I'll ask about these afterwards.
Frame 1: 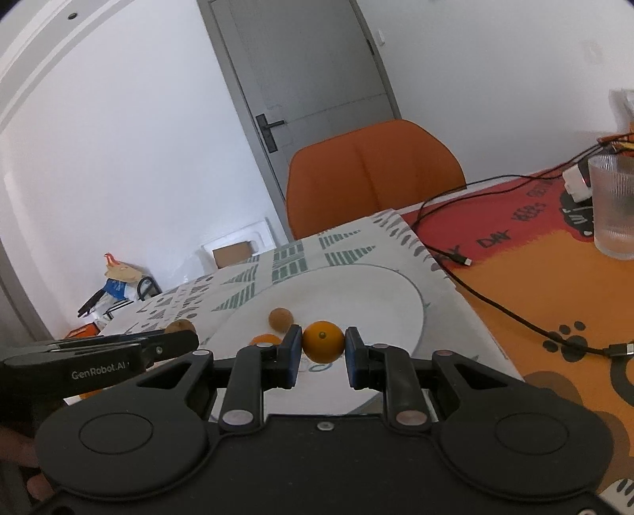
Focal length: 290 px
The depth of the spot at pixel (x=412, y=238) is 36.3 centimeters.
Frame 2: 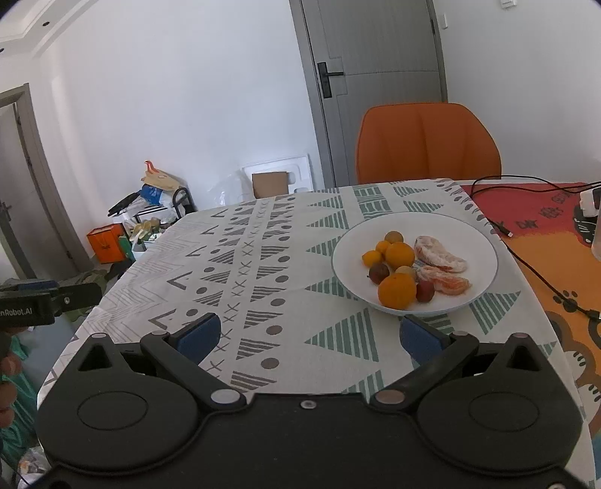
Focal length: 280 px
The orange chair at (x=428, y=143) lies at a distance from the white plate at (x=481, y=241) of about 59.0 centimeters.
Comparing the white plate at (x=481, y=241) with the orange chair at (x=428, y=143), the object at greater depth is the orange chair.
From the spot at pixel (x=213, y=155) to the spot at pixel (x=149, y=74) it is 82.1 centimeters.
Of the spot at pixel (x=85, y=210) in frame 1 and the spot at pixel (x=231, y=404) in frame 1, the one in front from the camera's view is the spot at pixel (x=231, y=404) in frame 1.
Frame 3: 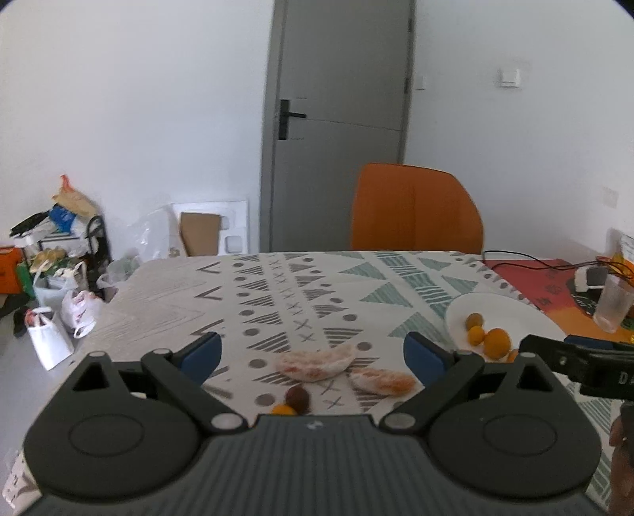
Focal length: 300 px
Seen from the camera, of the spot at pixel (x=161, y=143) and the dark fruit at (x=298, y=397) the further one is the spot at pixel (x=161, y=143).
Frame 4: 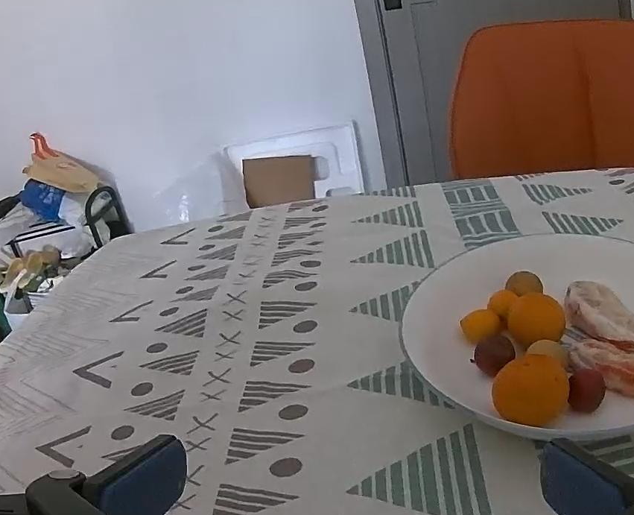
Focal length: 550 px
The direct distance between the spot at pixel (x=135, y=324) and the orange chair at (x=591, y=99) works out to 73.6 centimeters.
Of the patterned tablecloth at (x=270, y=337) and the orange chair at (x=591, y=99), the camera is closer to the patterned tablecloth.
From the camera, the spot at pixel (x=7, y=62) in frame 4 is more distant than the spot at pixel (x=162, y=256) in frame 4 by 121.0 centimeters.
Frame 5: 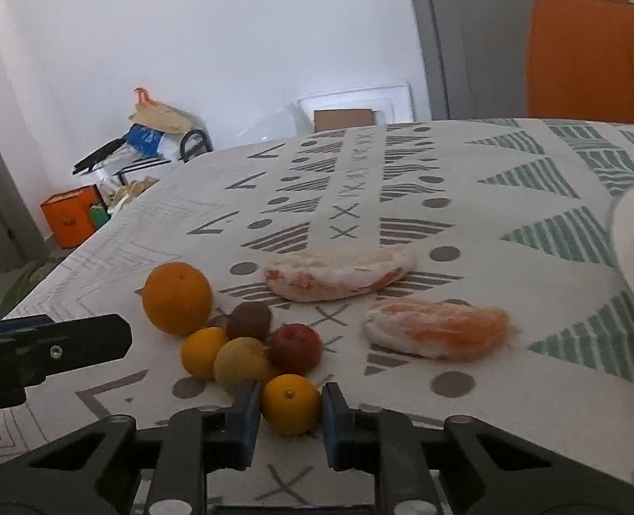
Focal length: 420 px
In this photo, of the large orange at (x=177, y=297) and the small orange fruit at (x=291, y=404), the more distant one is the large orange.
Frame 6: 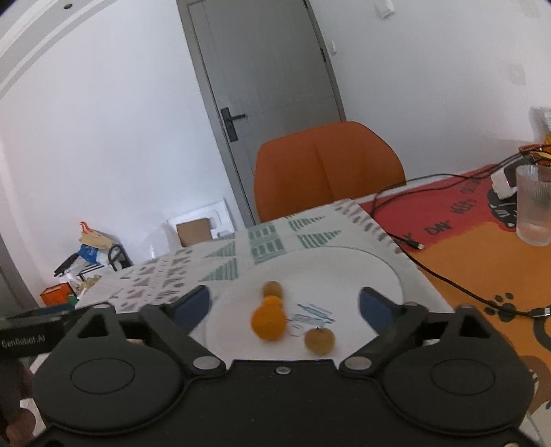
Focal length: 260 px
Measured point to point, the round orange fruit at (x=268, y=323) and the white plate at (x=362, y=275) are 11.7 centimeters apart.
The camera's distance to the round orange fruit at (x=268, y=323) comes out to 24.3 centimeters.
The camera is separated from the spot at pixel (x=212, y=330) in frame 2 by 11.9 centimeters.
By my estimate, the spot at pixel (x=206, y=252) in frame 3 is 163.4 centimeters from the camera.
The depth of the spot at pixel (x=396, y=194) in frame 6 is 51.8 centimeters.
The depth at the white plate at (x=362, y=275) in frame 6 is 27.6 centimeters.
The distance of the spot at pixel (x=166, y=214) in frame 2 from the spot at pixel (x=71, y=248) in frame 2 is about 138.9 centimeters.
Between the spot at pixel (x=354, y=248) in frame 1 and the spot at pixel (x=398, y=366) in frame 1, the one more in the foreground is the spot at pixel (x=398, y=366) in frame 1.
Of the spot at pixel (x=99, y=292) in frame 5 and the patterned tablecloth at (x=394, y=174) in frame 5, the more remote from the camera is the patterned tablecloth at (x=394, y=174) in frame 5.
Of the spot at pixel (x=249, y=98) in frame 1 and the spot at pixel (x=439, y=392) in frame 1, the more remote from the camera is the spot at pixel (x=249, y=98) in frame 1.
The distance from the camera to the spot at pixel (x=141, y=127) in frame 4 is 189.4 centimeters.
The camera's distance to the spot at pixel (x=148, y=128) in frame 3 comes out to 131.8 centimeters.
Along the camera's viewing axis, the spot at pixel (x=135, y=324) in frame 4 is 47.5 centimeters out.
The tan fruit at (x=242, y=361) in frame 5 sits 17.1 centimeters from the camera.
